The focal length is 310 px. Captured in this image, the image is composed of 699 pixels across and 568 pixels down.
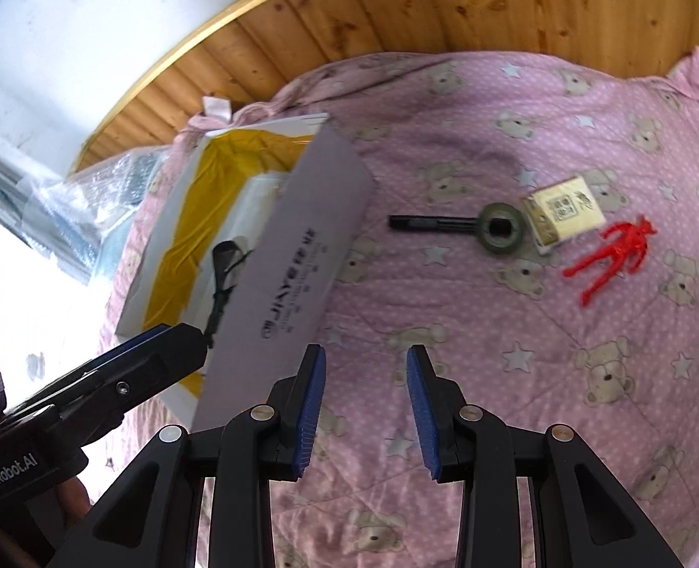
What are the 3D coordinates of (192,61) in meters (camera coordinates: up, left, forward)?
(0.397, 0.290, 0.402)

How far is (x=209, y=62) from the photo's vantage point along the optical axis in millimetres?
407

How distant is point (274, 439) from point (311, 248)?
0.226 m

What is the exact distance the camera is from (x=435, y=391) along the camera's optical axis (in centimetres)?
8.9

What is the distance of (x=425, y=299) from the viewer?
288 mm

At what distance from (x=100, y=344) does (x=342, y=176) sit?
0.708 m

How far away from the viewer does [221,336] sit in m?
0.223

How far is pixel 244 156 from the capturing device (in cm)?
39.9

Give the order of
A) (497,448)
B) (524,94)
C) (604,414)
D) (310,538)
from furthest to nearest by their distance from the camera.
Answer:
1. (524,94)
2. (310,538)
3. (604,414)
4. (497,448)

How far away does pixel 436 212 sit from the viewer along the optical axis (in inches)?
12.22

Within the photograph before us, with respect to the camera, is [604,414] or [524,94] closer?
[604,414]

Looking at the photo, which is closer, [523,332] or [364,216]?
[523,332]

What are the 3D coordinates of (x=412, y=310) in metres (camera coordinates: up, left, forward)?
(-0.025, -0.060, 0.290)

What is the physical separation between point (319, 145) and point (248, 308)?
154 mm

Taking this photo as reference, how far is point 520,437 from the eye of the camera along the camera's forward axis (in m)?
0.069

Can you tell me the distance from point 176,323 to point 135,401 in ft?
1.212

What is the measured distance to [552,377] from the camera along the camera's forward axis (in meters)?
0.212
